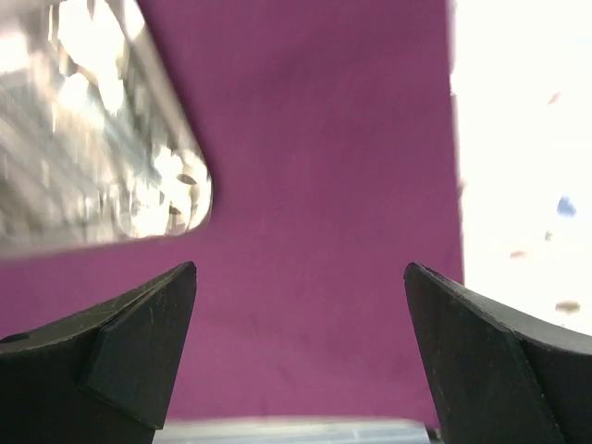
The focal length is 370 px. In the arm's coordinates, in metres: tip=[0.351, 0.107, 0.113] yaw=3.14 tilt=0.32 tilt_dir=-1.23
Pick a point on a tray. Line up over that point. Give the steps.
Tray: pixel (83, 139)
Going straight down, the gripper lands at: (319, 171)
Error right in the image ~ -0.151 m
Error up in the image ~ 0.019 m
Image right, in the arm's axes = (cos(yaw), sin(yaw)) = (cos(3.14), sin(3.14)) = (-1.000, 0.002)
Image up, in the arm's axes = (-sin(yaw), cos(yaw)) = (-0.002, -1.000)
Move = error right * image right + error up * image up = -0.151 * (-1.000, 0.002) + 0.019 * (-0.002, -1.000) = (0.151, -0.019) m
Target = tip + move = (0.351, 0.107) + (0.151, -0.019) = (0.502, 0.088) m
Distance to move = sqrt(0.151**2 + (-0.019)**2) = 0.152 m
Lined up already (within 0.02 m)? 0.152 >= 0.02, so no
